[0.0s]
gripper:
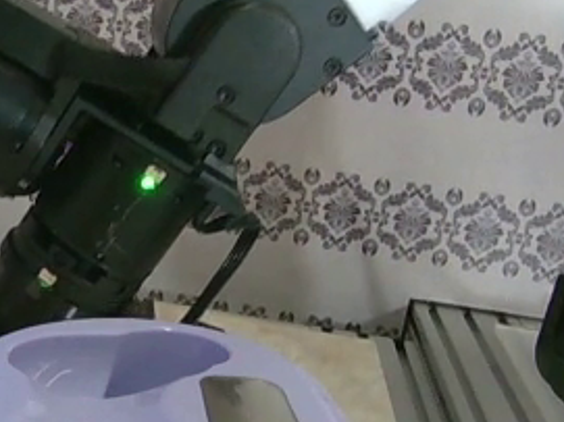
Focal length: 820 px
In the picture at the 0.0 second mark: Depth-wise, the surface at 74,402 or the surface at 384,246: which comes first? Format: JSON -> {"value": "surface at 74,402"}
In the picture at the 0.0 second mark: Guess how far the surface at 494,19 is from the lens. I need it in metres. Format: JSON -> {"value_m": 0.676}
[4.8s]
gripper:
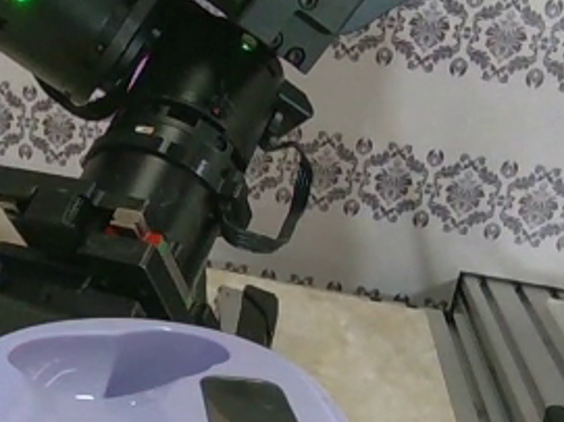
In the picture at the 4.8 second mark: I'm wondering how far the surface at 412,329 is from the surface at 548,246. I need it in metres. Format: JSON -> {"value_m": 0.177}
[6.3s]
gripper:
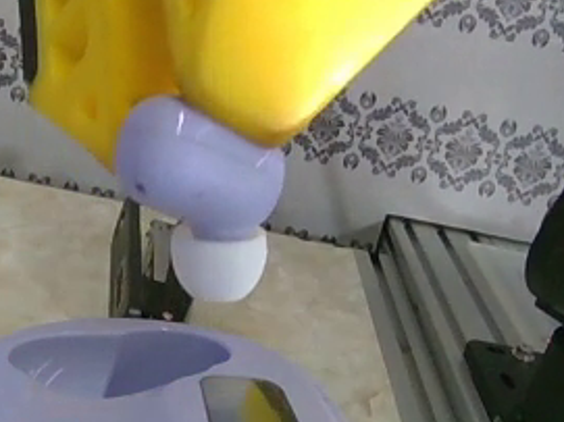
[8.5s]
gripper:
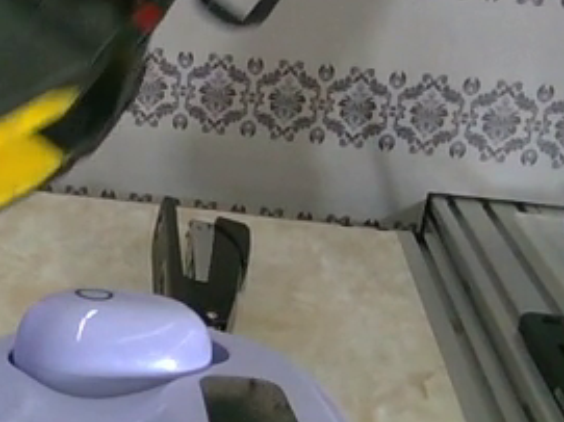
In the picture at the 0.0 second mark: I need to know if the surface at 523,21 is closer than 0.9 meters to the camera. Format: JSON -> {"value": true}
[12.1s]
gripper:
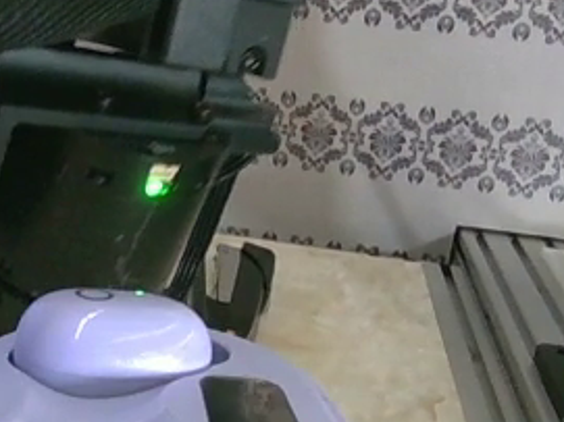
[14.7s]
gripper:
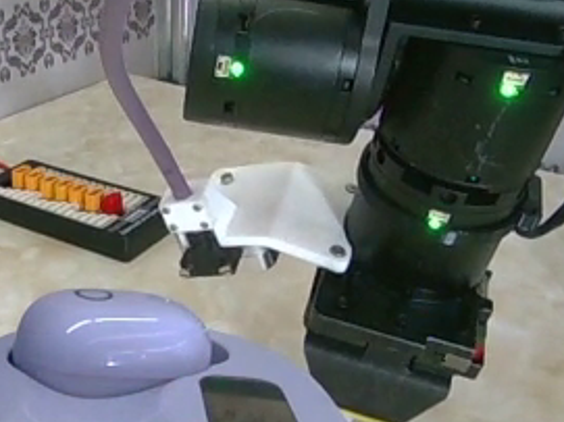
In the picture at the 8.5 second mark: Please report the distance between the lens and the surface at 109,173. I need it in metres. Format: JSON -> {"value_m": 0.733}
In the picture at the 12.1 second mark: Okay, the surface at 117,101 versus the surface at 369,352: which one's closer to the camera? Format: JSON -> {"value": "surface at 117,101"}
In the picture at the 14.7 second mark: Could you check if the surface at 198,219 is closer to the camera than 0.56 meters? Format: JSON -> {"value": true}
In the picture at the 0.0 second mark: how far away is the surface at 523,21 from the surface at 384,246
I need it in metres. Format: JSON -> {"value_m": 0.211}
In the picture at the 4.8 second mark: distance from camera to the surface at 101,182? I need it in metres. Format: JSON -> {"value_m": 0.284}
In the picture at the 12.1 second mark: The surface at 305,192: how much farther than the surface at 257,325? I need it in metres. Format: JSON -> {"value_m": 0.243}
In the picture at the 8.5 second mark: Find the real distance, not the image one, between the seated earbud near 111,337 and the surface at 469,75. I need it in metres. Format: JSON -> {"value_m": 0.662}
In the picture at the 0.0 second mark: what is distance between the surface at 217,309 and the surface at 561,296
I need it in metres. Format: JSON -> {"value_m": 0.365}
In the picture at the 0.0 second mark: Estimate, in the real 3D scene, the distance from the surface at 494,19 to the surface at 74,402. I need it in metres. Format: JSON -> {"value_m": 0.648}
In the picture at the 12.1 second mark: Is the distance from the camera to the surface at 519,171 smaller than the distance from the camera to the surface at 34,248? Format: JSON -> {"value": false}
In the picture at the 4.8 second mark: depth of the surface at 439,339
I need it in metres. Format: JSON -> {"value_m": 0.655}
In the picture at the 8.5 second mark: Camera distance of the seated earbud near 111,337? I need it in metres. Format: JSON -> {"value_m": 0.080}
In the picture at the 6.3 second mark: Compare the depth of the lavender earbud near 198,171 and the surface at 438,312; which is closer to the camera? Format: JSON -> {"value": "lavender earbud near 198,171"}
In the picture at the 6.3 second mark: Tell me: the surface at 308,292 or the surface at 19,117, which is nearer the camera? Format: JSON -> {"value": "surface at 308,292"}
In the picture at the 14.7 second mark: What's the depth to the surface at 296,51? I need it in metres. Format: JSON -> {"value_m": 0.260}
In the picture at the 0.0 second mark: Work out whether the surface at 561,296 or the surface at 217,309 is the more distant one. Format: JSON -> {"value": "surface at 217,309"}
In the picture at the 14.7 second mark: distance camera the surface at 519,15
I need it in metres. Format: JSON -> {"value_m": 0.248}
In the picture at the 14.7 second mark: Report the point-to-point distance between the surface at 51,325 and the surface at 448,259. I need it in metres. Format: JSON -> {"value_m": 0.244}
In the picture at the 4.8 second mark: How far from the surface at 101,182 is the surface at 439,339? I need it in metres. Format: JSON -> {"value_m": 0.427}
